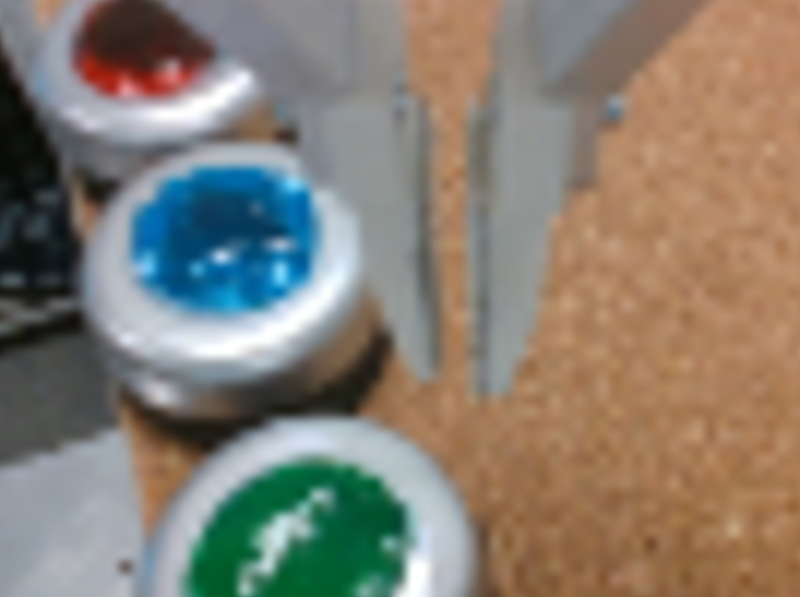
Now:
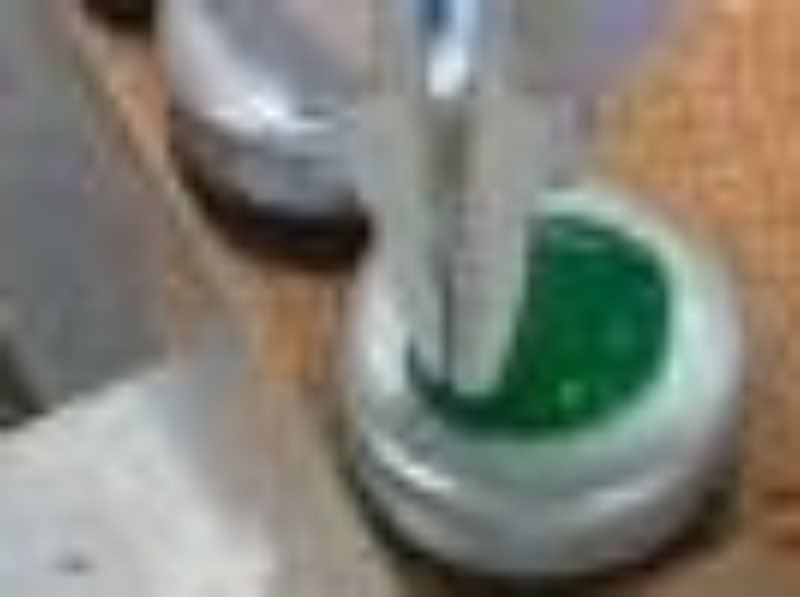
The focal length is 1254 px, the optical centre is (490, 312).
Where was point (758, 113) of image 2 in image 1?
[600, 356]
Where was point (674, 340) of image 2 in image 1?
[401, 591]
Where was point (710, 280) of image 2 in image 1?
[450, 539]
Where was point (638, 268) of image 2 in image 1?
[385, 526]
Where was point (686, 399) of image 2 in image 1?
out of view
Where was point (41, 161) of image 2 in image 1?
hidden
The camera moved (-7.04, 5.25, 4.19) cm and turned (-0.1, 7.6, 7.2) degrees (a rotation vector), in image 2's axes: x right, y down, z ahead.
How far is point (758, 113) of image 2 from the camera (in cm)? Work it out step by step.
Same point in image 1: (600, 356)
Lens distortion: small
With the camera's turn undone = (600, 356) rotated by (0.1, -7.6, -7.2) degrees = (438, 350)
Disparity in x = 438 - 758 = -320 px
Pixels from centre = 438 - 490 = -52 px
Depth = (focal length * move right - pixels from centre * move ahead) / disparity = (1254 * (-7.04) - (-52) * 4.19) / (-320) = (-8828.16 - (-217.88)) / (-320) = -8610.28 / (-320) = 26.9 cm
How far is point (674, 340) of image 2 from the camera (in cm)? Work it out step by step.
Same point in image 1: (401, 591)
Lens distortion: small
With the camera's turn undone = (401, 591) rotated by (0.1, -7.6, -7.2) degrees = (268, 613)
Disparity in x = 268 - 674 = -406 px
Pixels from centre = 268 - 490 = -222 px
Depth = (focal length * move right - pixels from centre * move ahead) / disparity = (1254 * (-7.04) - (-222) * 4.19) / (-406) = (-8828.16 - (-930.18)) / (-406) = -7897.98 / (-406) = 19.5 cm
